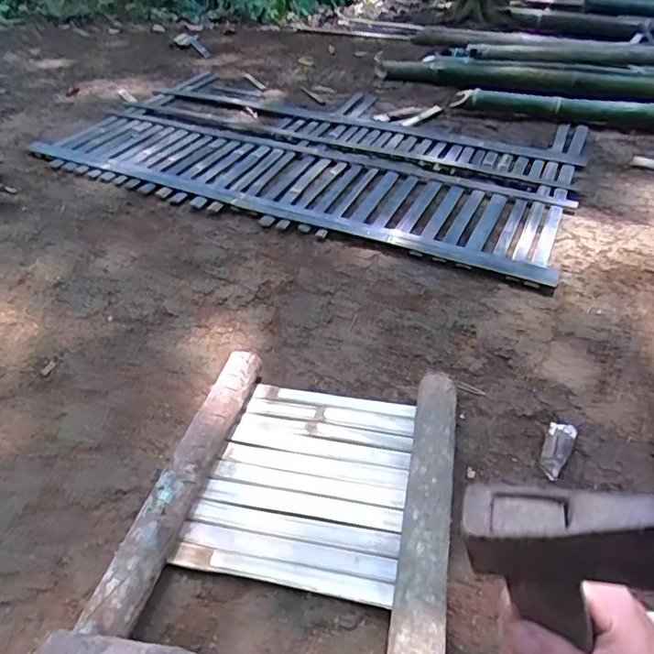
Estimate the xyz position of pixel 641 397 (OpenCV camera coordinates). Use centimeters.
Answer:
(55.0, 12.2, 94.8)

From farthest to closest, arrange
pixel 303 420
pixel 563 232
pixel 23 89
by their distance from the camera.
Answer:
pixel 23 89
pixel 563 232
pixel 303 420

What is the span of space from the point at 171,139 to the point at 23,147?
17.61 inches

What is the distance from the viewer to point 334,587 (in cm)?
71.3

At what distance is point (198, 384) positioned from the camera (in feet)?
3.287

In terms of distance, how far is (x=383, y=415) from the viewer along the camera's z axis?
916mm

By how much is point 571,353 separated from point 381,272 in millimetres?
426

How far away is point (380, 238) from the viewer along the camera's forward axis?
1.261m

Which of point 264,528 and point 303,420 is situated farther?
point 303,420

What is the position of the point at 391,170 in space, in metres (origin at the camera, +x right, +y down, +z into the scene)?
(0.182, -0.441, 1.531)

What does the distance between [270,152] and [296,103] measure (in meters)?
0.424

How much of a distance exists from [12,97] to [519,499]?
7.704 feet

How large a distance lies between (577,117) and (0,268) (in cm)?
171.2

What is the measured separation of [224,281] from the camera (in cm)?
120.3

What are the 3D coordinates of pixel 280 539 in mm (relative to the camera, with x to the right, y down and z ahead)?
(-65, 300, 763)

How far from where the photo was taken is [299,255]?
1262mm

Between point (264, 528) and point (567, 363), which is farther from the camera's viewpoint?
point (567, 363)

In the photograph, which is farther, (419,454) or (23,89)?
(23,89)

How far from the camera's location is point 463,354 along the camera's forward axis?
40.56 inches

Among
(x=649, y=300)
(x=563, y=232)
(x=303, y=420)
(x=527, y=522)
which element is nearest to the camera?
(x=527, y=522)

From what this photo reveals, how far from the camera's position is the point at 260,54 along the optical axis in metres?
2.410

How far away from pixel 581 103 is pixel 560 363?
1.177m

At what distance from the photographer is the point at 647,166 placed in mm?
1542
